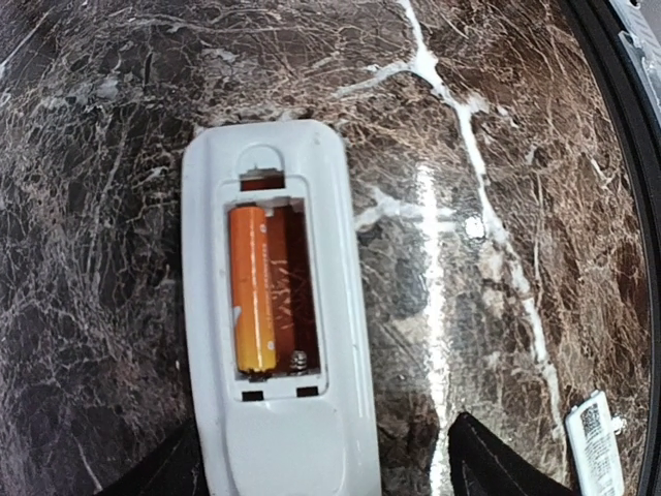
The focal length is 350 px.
Input: Can you tell how far the spot at 72,270 is from the camera? Say it as you would aloud.
Output: Ten centimetres.
Input: How much distance separates the camera from the spot at 311,474? Say it as you would aloud.
Output: Eight centimetres.
Input: Measured from the camera, is the spot at 556,29 farther than the spot at 529,344? Yes or no?
Output: Yes.
Input: From where this photo was taken, how far away is the spot at 284,350? Say it as you would aloud.
Output: Nine centimetres.
